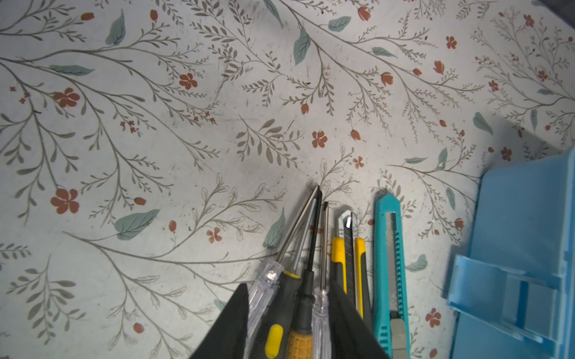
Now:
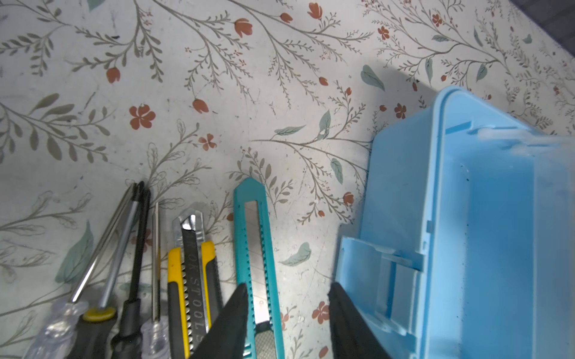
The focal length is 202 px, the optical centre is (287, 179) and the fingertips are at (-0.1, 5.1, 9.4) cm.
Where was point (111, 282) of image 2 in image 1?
[299, 253]
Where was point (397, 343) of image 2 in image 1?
[526, 349]
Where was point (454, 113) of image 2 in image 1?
out of view
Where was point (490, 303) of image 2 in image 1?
out of view
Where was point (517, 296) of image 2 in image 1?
out of view
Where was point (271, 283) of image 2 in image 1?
[403, 280]
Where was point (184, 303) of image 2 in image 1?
[345, 279]
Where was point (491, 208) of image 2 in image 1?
out of view
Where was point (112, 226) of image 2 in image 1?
[299, 214]
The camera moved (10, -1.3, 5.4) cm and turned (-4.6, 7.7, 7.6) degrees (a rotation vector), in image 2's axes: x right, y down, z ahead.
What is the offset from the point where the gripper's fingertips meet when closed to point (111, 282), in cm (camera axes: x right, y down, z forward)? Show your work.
Match in image 1: (299, 253)
Lens distortion: small
Without the rotation = (299, 253) rotated by (4.6, -7.7, -7.6) degrees = (280, 235)
Disparity in x = 280 - 111 = 169 px
Pixels from centre = 280 - 287 = -7 px
Depth = (focal length * move right - pixels from centre * move ahead) / disparity = (202 * 10 - (-7) * 5.4) / 169 = (2020 - (-37.8)) / 169 = 2057.8 / 169 = 12.2 cm
Right of the camera ≈ -10.7 cm
Down from the camera ≈ 5.8 cm
From the fingertips = (right, down, depth) - fingertips = (-10.7, 5.8, 12.2) - (-0.1, 5.1, 9.4) = (-10.6, 0.7, 2.8) cm
Is that point where the fingertips would close? no
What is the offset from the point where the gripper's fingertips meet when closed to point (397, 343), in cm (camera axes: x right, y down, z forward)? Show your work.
Match in image 1: (526, 349)
Lens distortion: small
Without the rotation = (526, 349) rotated by (4.6, -7.7, -7.6) degrees = (475, 279)
Disparity in x = 475 - 397 = 78 px
Pixels from centre = 475 - 287 = 188 px
Depth = (focal length * move right - pixels from centre * move ahead) / disparity = (202 * 10 - 188 * 5.4) / 78 = (2020 - 1015.2) / 78 = 1004.8 / 78 = 12.9 cm
Right of the camera ≈ 7.1 cm
Down from the camera ≈ 9.8 cm
From the fingertips = (right, down, depth) - fingertips = (7.1, 9.8, 12.9) - (-0.1, 5.1, 9.4) = (7.2, 4.7, 3.5) cm
Is that point where the fingertips would close? no
